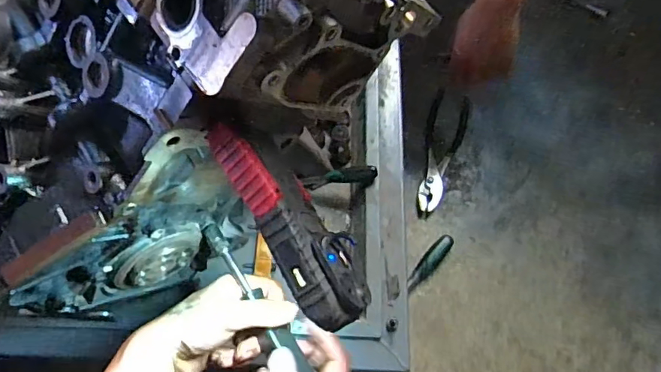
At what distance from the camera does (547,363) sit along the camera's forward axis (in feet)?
2.359

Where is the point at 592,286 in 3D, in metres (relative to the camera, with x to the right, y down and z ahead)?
(0.423, 0.162, 0.799)

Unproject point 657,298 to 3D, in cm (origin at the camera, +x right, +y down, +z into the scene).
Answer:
(49.3, 16.9, 74.5)

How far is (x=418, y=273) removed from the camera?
0.772 m

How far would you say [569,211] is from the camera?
2.693ft

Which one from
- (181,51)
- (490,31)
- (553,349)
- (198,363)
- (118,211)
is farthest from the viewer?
(553,349)

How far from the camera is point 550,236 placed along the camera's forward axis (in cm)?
80.0

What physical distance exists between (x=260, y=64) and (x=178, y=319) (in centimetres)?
22.6

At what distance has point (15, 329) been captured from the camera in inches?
23.06

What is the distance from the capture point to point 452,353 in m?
0.736

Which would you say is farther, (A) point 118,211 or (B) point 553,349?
(B) point 553,349

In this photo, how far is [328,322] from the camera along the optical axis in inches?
11.79

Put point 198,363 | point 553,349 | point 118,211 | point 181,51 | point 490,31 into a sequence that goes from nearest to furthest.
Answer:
point 181,51 < point 118,211 < point 198,363 < point 490,31 < point 553,349

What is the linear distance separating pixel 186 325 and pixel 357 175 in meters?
0.317

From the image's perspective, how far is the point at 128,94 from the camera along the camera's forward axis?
0.349m

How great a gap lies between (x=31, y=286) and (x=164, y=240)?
0.342 ft

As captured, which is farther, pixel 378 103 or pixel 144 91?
pixel 378 103

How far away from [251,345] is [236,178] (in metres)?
0.174

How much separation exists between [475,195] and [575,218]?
162mm

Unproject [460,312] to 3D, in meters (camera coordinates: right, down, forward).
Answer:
(0.200, 0.195, 0.760)

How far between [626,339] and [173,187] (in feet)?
2.329

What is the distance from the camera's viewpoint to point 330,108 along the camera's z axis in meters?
0.392
